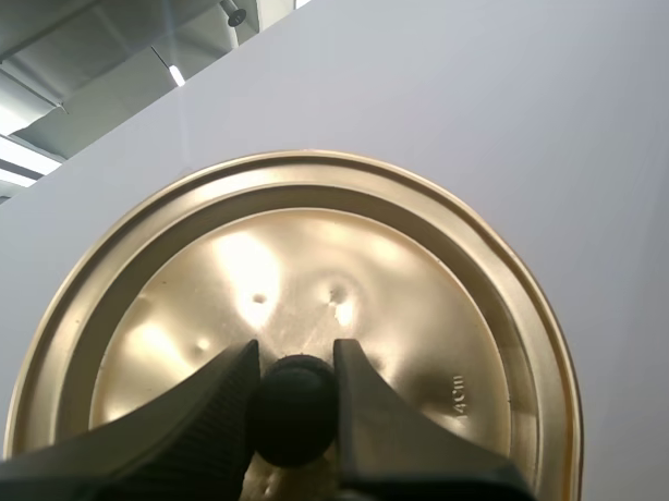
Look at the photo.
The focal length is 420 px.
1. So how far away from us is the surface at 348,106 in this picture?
About 40.9 centimetres from the camera.
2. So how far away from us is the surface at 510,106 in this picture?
About 42.6 centimetres from the camera.
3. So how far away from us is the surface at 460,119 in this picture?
About 42.0 centimetres from the camera.
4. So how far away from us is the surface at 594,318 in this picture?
About 42.8 centimetres from the camera.
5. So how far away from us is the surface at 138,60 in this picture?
About 155.9 centimetres from the camera.
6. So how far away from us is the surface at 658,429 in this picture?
About 43.9 centimetres from the camera.
